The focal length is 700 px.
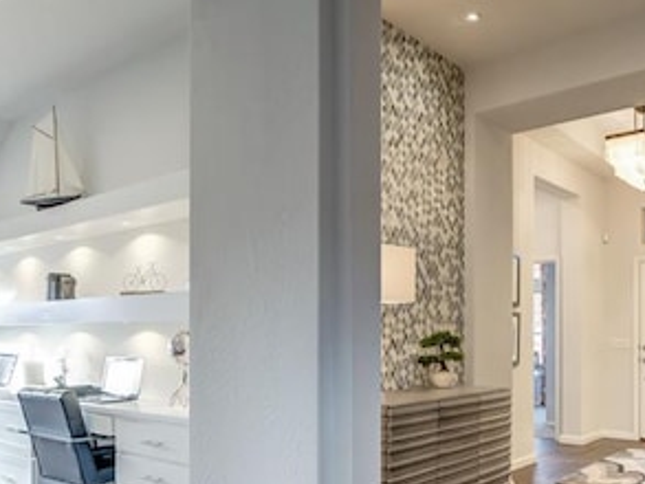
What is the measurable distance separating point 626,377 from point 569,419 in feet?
2.62

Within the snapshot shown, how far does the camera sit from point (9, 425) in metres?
4.52

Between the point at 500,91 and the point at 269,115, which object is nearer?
the point at 269,115

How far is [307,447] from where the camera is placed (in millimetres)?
2563

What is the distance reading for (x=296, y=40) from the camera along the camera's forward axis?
2.79 metres

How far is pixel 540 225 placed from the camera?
7.67 meters

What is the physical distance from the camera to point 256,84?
292 cm

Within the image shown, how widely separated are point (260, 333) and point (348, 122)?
88 cm

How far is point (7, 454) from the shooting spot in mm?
4498

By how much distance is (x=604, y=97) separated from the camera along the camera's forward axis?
4.62 m

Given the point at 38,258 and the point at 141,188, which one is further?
the point at 38,258

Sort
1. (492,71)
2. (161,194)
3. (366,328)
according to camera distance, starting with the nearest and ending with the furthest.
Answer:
(366,328) → (161,194) → (492,71)

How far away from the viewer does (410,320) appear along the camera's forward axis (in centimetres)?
438

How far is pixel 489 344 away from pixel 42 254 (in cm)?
369

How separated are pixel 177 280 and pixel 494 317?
2310 millimetres

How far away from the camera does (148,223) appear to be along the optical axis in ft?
15.4

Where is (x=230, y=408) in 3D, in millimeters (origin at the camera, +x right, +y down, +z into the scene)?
(-390, 698, 2858)

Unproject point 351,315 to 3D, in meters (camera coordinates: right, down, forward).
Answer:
(0.10, 0.28, 2.63)

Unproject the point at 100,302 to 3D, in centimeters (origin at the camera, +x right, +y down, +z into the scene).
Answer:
(-152, 42, 467)

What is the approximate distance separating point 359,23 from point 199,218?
3.38 ft

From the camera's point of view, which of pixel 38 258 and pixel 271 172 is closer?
pixel 271 172

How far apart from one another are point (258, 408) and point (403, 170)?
217 cm

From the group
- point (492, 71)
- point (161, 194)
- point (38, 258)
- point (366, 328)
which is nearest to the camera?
point (366, 328)
